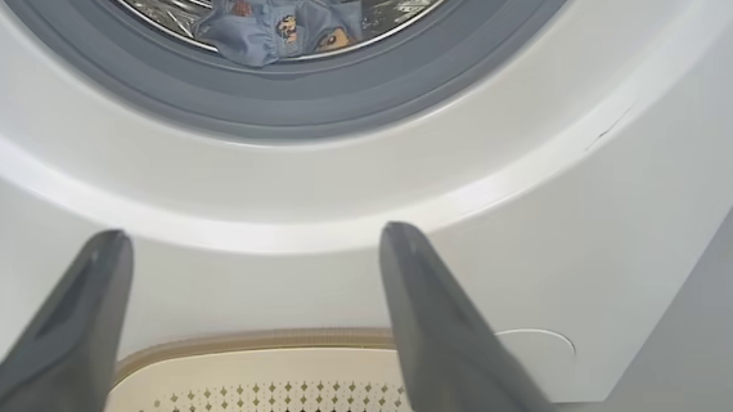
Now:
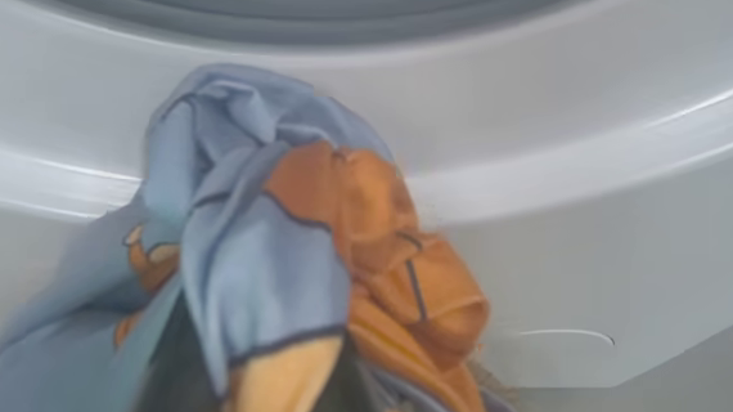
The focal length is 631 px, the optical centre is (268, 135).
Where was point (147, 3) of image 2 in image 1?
[234, 123]
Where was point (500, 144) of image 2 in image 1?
[432, 190]
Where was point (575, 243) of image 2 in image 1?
[498, 254]
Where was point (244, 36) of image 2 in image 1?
[282, 137]
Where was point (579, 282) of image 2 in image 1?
[518, 290]
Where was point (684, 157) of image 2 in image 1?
[534, 185]
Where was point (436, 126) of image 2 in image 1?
[392, 181]
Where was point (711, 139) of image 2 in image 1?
[545, 172]
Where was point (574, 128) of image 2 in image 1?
[470, 176]
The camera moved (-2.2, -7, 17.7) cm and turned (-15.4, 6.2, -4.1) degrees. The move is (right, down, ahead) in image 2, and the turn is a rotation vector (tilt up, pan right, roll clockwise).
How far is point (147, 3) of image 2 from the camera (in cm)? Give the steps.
Match in image 1: (234, 123)
Lens distortion: small
Corrected for the turn = (234, 123) rotated by (15.4, -6.2, 4.1) degrees = (169, -58)
Disparity in y = -58 - 3 = -61 px
Pixels from centre = -58 - 135 = -193 px
Depth = (focal length · move down - pixels from centre · move ahead) / disparity = (631 · (-7) - (-193) · 17.7) / (-61) = (-4417 - (-3416.1)) / (-61) = -1000.9 / (-61) = 16.4 cm
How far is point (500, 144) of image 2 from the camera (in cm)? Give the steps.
Match in image 1: (432, 190)
Lens distortion: small
Corrected for the turn = (432, 190) rotated by (15.4, -6.2, 4.1) degrees = (364, 29)
Disparity in x = 364 - 500 = -136 px
Pixels from centre = 364 - 268 = 96 px
Depth = (focal length · move right - pixels from centre · move ahead) / disparity = (631 · (-2.2) - 96 · 17.7) / (-136) = (-1388.2 - 1699.2) / (-136) = -3087.4 / (-136) = 22.7 cm
